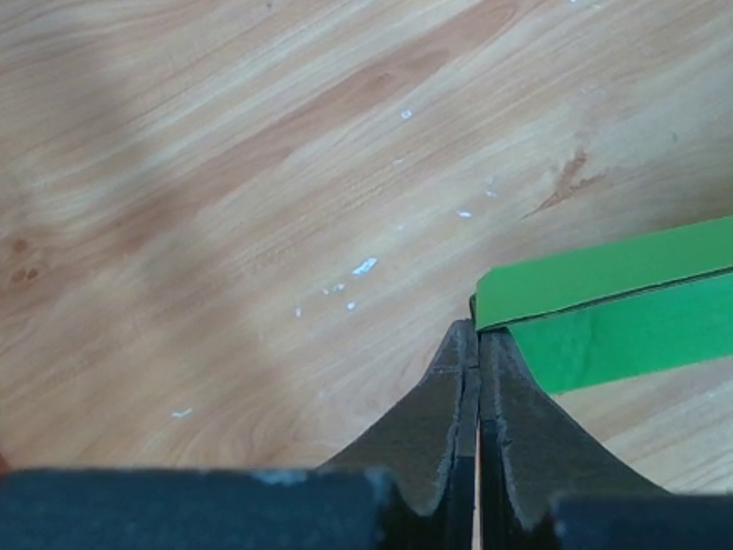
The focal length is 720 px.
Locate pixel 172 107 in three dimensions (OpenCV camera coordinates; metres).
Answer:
(-0.067, -0.060, 0.268)

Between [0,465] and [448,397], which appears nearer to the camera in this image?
[448,397]

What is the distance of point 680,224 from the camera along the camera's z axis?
0.221m

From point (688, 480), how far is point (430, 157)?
0.440 ft

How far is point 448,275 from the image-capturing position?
9.38 inches

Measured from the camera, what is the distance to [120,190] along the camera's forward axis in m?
0.270

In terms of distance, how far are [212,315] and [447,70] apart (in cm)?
11.6

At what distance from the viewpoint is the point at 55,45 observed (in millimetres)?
281

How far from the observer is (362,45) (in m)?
0.252

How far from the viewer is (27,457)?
0.270 m

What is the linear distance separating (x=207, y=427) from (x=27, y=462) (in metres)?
0.066

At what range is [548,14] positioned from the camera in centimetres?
23.6

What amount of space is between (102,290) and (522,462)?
0.219 m

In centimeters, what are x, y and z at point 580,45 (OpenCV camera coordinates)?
(7.2, -7.7, 23.3)

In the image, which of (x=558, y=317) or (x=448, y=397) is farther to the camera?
(x=558, y=317)

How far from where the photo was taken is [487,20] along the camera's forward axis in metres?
0.242

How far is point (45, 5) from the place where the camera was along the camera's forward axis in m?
0.283

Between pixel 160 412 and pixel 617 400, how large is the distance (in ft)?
0.501

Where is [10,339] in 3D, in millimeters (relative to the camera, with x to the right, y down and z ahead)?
(-122, 22, 275)

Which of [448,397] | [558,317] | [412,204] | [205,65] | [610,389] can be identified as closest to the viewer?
[448,397]

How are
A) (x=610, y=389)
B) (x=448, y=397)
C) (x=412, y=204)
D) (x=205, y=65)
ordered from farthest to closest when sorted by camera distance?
1. (x=205, y=65)
2. (x=412, y=204)
3. (x=610, y=389)
4. (x=448, y=397)

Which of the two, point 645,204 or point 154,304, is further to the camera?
point 154,304

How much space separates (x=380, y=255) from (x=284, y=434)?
0.221ft
